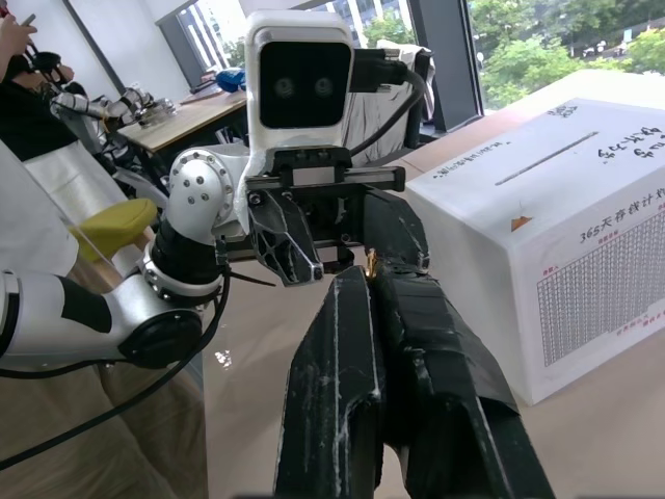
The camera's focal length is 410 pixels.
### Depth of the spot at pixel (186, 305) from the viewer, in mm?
Estimated at 349 mm.

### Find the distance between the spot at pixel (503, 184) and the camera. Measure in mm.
The camera is 283 mm from the spot at pixel (503, 184).

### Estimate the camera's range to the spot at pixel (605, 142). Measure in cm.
I'd say 28.0 cm.

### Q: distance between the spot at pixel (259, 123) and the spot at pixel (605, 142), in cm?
Straight line: 23.9 cm.

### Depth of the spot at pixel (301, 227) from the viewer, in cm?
It's about 15.2 cm away.

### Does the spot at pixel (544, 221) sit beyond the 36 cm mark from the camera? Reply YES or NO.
NO.

